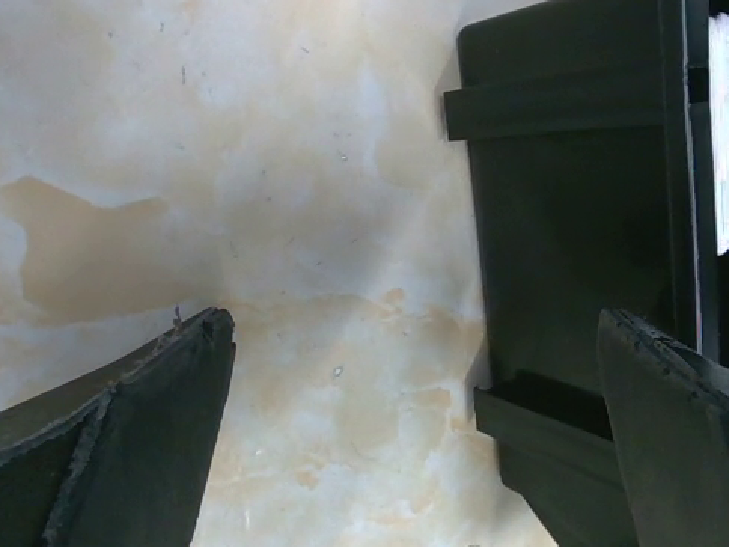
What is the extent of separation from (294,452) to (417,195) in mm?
78

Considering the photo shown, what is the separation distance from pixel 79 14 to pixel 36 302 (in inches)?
2.36

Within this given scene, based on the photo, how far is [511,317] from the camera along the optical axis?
19.2cm

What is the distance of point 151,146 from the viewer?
0.146 meters

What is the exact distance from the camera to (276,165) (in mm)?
162

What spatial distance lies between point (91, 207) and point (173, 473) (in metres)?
0.060

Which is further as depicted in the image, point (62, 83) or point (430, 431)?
point (430, 431)

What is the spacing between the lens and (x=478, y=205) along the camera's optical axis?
195mm

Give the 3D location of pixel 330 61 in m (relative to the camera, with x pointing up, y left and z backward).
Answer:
(0.055, 0.008, -0.167)

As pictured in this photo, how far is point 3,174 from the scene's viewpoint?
0.132m

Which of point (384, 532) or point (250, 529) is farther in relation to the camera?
point (384, 532)

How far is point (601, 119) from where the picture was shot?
0.144 m

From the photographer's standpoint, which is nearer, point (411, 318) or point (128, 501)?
point (128, 501)

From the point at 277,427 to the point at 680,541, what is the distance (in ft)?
0.327

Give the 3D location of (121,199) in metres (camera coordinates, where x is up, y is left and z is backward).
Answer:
(0.016, 0.052, -0.144)

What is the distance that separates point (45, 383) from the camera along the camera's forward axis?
141 mm

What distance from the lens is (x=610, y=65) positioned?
140 mm
